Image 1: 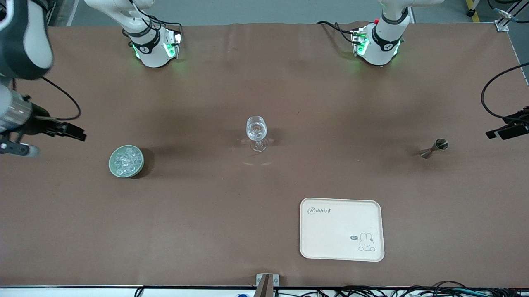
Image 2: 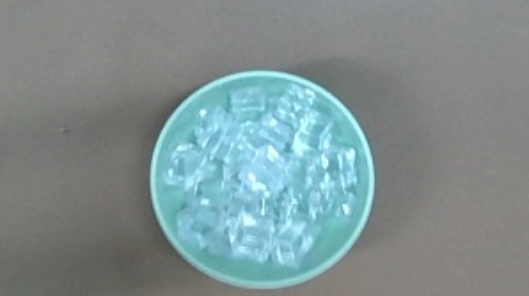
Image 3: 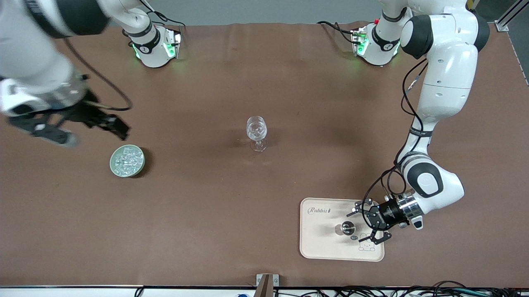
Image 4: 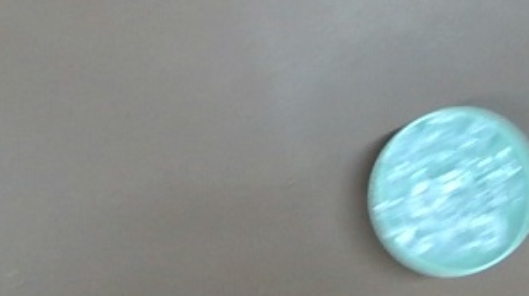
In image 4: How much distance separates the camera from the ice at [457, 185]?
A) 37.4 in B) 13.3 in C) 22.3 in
C) 22.3 in
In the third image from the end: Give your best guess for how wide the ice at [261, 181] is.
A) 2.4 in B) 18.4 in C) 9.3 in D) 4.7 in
D) 4.7 in
